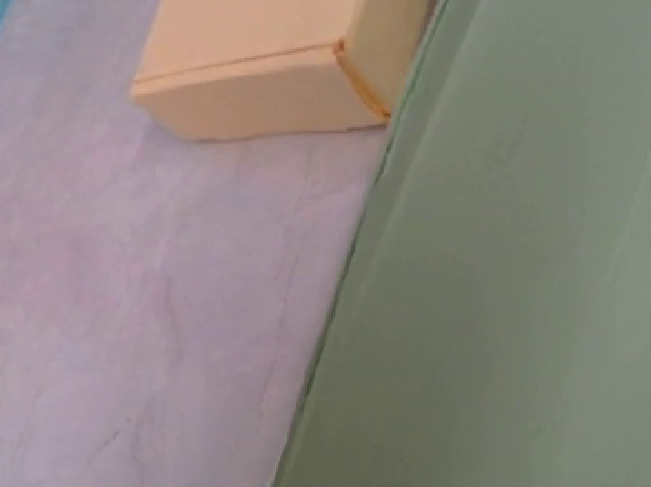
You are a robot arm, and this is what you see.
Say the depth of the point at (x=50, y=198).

364 mm.

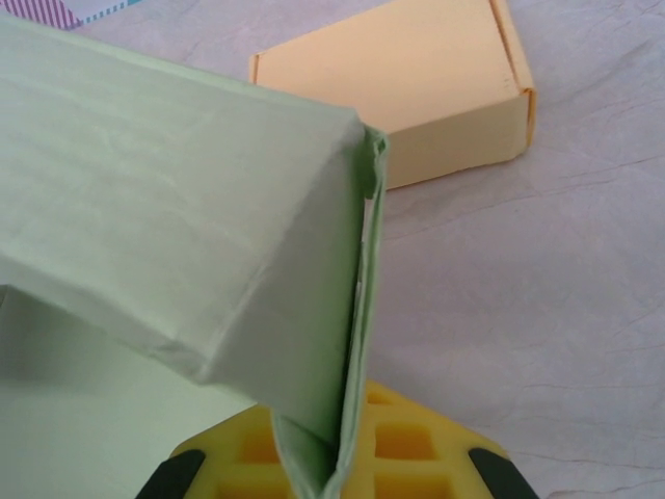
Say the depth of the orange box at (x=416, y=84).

203 mm.

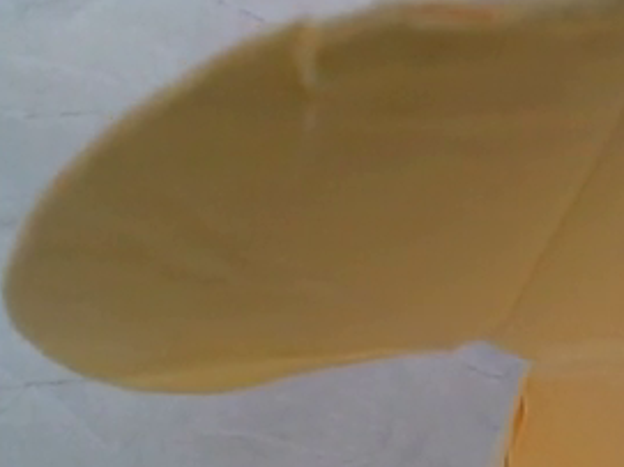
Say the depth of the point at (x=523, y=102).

63 mm.

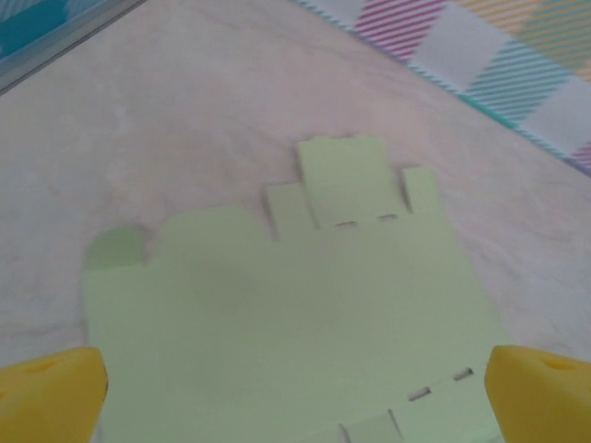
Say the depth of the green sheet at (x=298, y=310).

284 mm.

